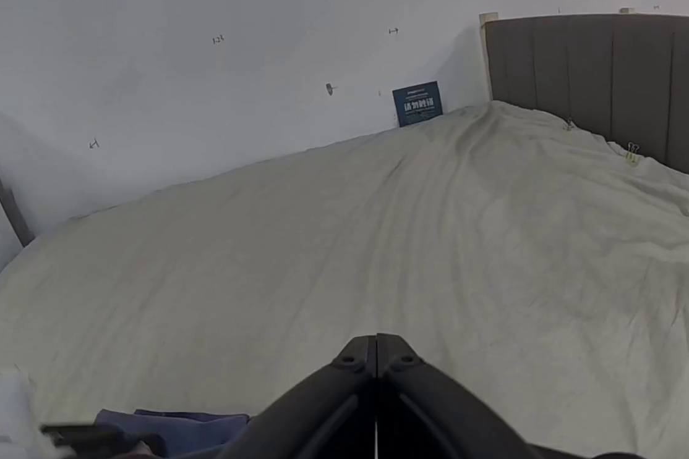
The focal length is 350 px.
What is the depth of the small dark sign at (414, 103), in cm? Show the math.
Real span ≈ 17.6 cm
Opposite edges: (395, 108), (440, 98)
Apparent span = √((440 - 395)² + (108 - 98)²) = 46 px
Depth = focal length · real span / apparent span = 350 · 17.6 / 46 = 133.9 cm
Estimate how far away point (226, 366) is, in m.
0.388
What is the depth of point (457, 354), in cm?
34.6
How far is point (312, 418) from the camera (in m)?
0.066
